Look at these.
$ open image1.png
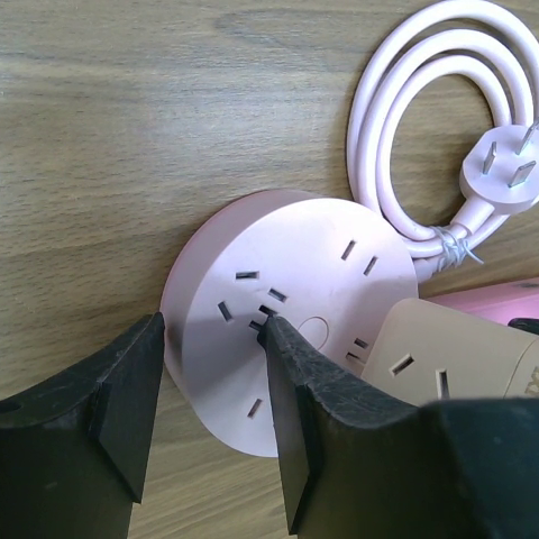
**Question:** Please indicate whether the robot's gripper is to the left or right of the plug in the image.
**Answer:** left

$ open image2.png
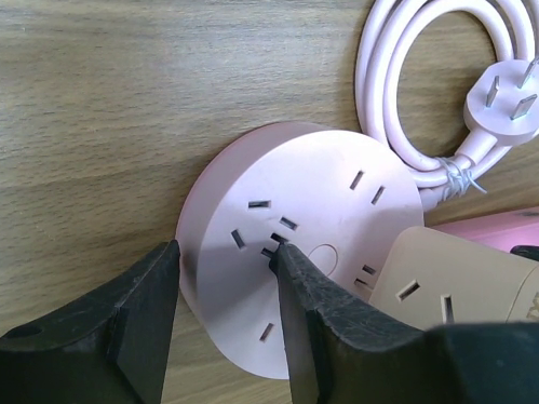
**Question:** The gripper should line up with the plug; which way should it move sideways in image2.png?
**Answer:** right

